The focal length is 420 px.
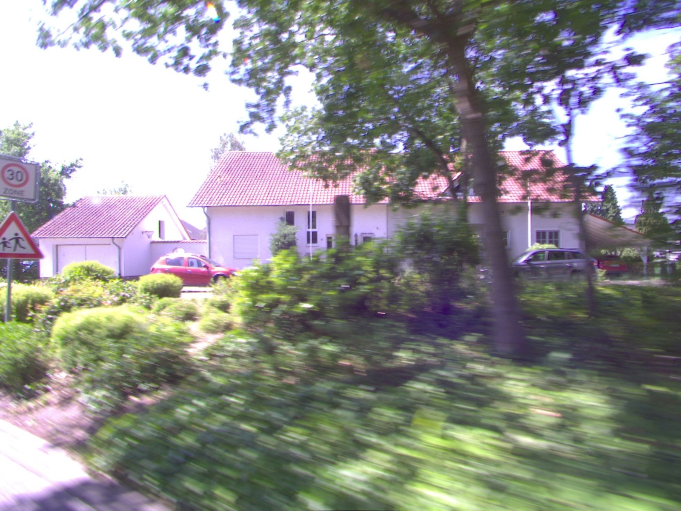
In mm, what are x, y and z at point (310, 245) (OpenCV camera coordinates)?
(-1670, -553, 23863)

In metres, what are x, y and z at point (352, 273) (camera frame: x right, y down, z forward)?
(0.20, 0.27, 6.48)

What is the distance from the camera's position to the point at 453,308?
8659mm

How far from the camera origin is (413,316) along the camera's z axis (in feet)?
26.6

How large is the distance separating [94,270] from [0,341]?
852 centimetres

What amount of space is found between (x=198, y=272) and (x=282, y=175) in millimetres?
10453

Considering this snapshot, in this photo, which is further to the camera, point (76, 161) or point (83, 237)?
point (76, 161)

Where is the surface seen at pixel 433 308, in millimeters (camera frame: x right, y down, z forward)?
(1818, 998, 8025)

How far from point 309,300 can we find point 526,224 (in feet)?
66.2

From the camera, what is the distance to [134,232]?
22.0 m

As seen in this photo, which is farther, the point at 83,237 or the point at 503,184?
the point at 83,237

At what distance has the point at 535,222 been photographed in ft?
76.2

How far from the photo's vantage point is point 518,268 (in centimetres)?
470

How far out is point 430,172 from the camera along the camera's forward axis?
1400 centimetres

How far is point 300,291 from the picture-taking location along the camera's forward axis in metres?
6.15

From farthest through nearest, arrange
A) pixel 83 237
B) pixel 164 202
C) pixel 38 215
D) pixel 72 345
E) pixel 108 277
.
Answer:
pixel 38 215, pixel 164 202, pixel 83 237, pixel 108 277, pixel 72 345

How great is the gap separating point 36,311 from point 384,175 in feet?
38.4

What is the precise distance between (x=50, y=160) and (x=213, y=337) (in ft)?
87.2

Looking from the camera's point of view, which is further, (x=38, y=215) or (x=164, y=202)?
(x=38, y=215)

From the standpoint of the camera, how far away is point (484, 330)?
6.45 m

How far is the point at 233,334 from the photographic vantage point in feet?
20.6

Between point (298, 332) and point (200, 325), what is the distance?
2605mm

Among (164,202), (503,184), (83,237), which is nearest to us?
(503,184)
